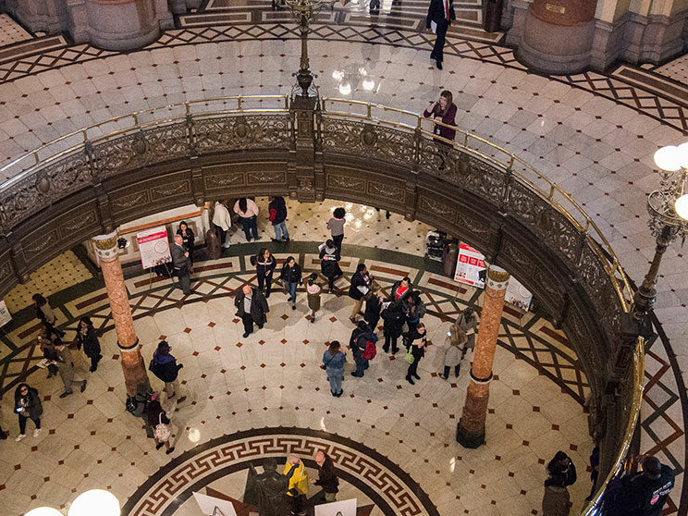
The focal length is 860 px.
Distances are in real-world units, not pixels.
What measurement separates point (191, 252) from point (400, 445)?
4.56 meters

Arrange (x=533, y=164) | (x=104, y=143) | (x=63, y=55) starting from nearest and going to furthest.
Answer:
(x=104, y=143) < (x=533, y=164) < (x=63, y=55)

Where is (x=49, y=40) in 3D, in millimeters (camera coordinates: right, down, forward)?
(-5130, -3788, 14805)

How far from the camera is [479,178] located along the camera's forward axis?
9.51 metres

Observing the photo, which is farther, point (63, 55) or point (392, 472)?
point (63, 55)

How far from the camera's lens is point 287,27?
15116 mm

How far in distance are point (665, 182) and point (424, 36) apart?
27.6 feet

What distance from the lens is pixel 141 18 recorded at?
14435mm

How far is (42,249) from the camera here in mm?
9676

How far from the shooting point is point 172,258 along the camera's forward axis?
42.8 ft

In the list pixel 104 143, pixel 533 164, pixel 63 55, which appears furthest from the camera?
pixel 63 55

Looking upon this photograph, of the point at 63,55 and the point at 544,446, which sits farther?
the point at 63,55

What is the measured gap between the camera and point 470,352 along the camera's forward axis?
12113mm

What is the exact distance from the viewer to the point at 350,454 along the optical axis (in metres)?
10.8

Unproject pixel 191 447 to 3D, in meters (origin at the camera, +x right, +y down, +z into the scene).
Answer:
(-1.95, 2.41, 10.89)

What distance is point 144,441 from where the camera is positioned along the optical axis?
35.7ft

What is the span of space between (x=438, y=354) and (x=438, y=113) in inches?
132

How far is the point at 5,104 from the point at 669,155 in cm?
1003

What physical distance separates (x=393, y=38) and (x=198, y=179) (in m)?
5.84

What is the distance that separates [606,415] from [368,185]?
13.3 feet

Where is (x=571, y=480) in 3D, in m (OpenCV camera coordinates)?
(2.40, 2.36, 9.16)

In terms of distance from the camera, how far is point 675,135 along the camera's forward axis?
12.5 m
